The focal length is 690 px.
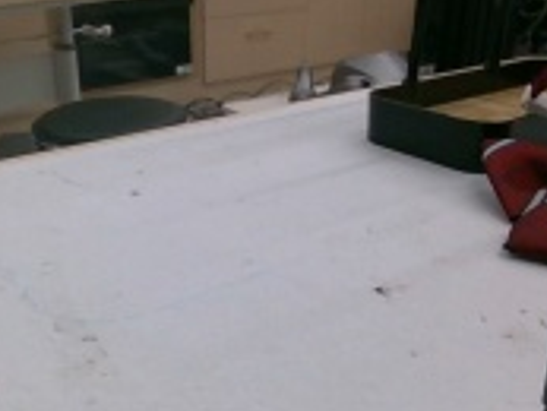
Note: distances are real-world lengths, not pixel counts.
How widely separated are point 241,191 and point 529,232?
5.70 inches

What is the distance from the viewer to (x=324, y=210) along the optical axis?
35.3 cm

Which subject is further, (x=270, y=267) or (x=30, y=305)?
(x=270, y=267)

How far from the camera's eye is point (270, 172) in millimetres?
405

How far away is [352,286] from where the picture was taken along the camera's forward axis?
281 mm

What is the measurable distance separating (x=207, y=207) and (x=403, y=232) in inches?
3.89

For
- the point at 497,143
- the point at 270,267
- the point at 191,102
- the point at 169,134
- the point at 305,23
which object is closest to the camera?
the point at 270,267

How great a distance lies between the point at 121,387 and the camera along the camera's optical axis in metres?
0.214

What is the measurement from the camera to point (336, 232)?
1.077ft

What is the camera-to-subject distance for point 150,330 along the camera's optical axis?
0.802 ft

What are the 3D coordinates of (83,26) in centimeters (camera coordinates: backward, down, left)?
(-229.6, -60.0, 64.3)

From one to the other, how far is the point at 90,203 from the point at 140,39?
2613mm

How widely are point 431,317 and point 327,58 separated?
130.05 inches

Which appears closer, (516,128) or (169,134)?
(516,128)

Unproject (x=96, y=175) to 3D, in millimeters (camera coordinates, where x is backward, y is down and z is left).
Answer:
(-397, -18, 105)

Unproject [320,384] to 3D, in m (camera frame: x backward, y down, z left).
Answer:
(-0.219, 0.057, -0.015)

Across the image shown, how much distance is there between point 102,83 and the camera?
278.9 cm

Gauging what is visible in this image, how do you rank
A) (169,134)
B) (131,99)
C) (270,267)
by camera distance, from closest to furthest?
1. (270,267)
2. (169,134)
3. (131,99)

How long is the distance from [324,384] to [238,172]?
20.3 cm

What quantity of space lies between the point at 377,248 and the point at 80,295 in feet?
0.437

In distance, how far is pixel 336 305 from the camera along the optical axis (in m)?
0.266

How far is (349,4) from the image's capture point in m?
3.446

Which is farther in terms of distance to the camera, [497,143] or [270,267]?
[497,143]
